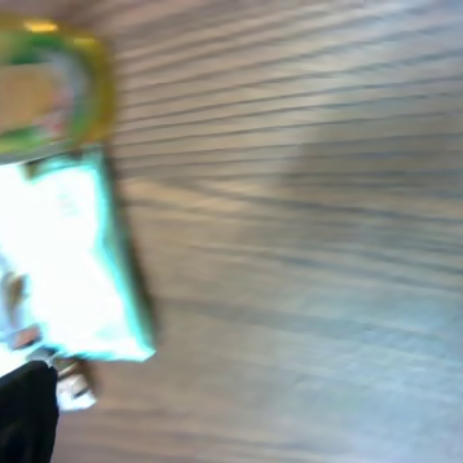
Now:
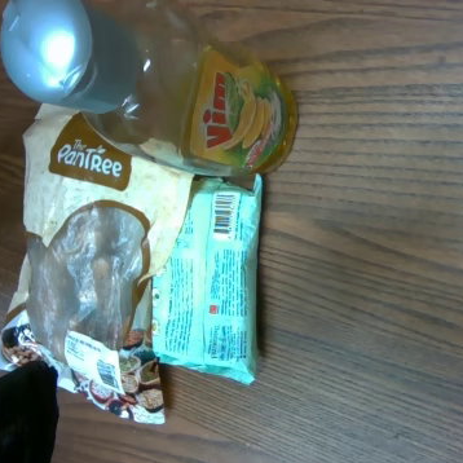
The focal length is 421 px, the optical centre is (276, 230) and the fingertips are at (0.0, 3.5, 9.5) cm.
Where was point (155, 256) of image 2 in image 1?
[10, 256]
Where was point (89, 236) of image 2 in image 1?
out of view
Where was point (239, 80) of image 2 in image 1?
out of view
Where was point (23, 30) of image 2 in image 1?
out of view
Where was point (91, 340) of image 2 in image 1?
out of view
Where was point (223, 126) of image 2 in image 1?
out of view
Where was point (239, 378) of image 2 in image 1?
[134, 356]
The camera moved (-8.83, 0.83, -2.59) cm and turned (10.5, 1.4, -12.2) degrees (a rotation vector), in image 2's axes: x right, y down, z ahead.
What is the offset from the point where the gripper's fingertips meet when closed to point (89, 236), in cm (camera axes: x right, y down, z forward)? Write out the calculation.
Match in image 1: out of view, so can't triangulate
Depth by eye ≈ 27.9 cm
Right of the camera = (x − centre x) × depth ÷ focal length = (89 − 276) × 27.9 ÷ 421 = -12.4 cm
Down from the camera = (y − centre y) × depth ÷ focal length = (236 − 230) × 27.9 ÷ 421 = 0.4 cm
From the fingertips = (right, down, depth) − fingertips = (-12.4, 0.4, 27.9) − (0.0, 3.5, 9.5) = (-12.4, -3.1, 18.4) cm
Between the fingers? no
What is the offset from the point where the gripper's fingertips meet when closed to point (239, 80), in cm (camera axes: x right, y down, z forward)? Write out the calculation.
Match in image 1: out of view, so can't triangulate
Depth by eye ≈ 18.2 cm
Right of the camera = (x − centre x) × depth ÷ focal length = (239 − 276) × 18.2 ÷ 421 = -1.6 cm
Down from the camera = (y − centre y) × depth ÷ focal length = (80 − 230) × 18.2 ÷ 421 = -6.5 cm
From the fingertips = (right, down, depth) − fingertips = (-1.6, -6.5, 18.2) − (0.0, 3.5, 9.5) = (-1.6, -10.0, 8.7) cm
Between the fingers? no
